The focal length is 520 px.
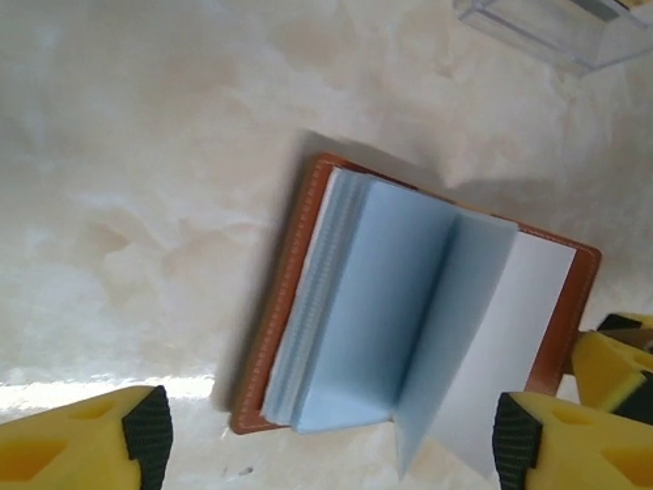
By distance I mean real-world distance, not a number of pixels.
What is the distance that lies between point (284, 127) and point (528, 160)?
0.146 metres

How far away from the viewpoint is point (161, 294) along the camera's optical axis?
0.163 metres

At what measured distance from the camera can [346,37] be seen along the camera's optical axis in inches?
6.97

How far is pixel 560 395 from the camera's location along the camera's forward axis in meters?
0.350

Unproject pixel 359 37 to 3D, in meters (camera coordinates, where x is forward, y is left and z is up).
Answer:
(0.180, -0.012, 0.074)

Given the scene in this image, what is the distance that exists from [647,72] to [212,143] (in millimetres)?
288

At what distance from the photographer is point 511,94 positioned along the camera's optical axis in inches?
9.37

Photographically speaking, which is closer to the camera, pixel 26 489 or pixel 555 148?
pixel 26 489

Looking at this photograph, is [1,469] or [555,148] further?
[555,148]

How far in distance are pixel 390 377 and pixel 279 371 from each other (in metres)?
0.053

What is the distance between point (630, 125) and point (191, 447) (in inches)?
12.10

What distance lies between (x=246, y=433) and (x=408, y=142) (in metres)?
0.129

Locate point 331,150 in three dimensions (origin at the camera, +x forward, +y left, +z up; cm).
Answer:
(18.6, -0.2, 3.4)

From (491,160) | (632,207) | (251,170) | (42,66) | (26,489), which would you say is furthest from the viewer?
(632,207)

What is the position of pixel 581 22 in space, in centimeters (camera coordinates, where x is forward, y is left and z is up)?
(25.5, -13.0, 11.3)

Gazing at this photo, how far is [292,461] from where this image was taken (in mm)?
217

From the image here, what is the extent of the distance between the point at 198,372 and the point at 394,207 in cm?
9.0

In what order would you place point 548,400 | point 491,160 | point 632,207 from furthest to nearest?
point 632,207, point 491,160, point 548,400

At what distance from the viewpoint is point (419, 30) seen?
0.195 metres

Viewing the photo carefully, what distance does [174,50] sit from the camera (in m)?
0.145

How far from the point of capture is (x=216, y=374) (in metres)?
0.183

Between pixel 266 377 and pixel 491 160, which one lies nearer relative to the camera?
pixel 266 377

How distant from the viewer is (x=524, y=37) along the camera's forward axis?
23.3 cm
